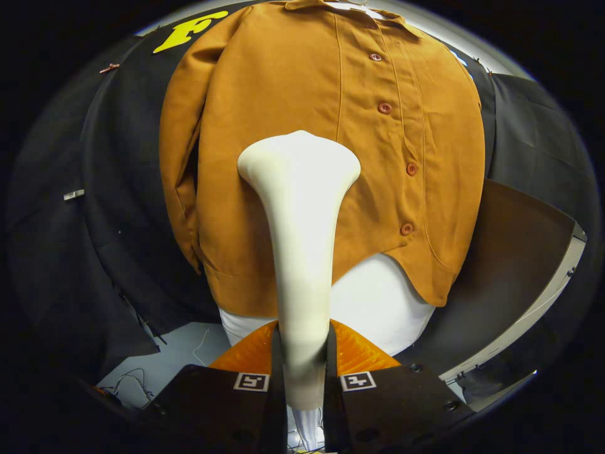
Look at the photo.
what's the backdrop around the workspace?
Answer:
black fabric curtains
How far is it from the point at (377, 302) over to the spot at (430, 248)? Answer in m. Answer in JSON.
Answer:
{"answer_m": 0.107}
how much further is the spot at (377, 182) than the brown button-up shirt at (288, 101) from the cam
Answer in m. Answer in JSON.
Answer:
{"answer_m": 0.032}
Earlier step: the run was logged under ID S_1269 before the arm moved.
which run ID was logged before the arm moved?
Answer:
S_1269
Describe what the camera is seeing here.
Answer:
A gripper holds a smooth cream-white handheld tool in front of a brown button-up shirt on a white form, with black cloth behind it.
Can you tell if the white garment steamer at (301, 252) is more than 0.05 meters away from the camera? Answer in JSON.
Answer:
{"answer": true}
